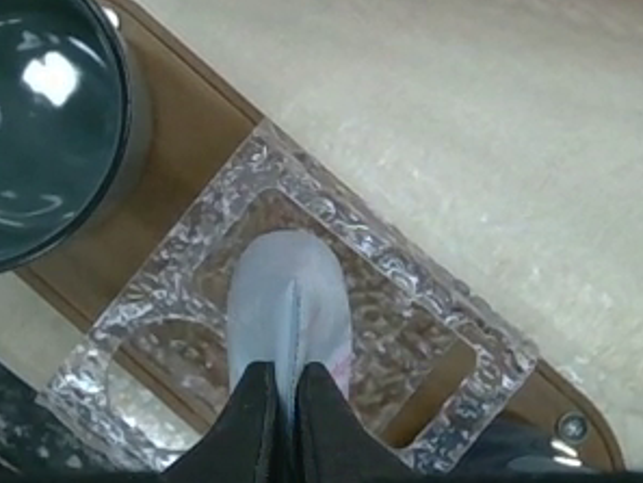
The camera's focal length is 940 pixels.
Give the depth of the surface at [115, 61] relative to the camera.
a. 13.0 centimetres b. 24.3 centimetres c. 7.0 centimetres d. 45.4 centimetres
b.
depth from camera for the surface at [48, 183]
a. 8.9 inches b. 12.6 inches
b.
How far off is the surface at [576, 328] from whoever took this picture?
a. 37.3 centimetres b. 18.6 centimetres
a.
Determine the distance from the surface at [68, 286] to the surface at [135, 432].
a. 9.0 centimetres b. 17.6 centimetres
a.
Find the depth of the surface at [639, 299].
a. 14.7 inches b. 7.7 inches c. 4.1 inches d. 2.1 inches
a.
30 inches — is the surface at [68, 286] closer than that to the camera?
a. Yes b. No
a.
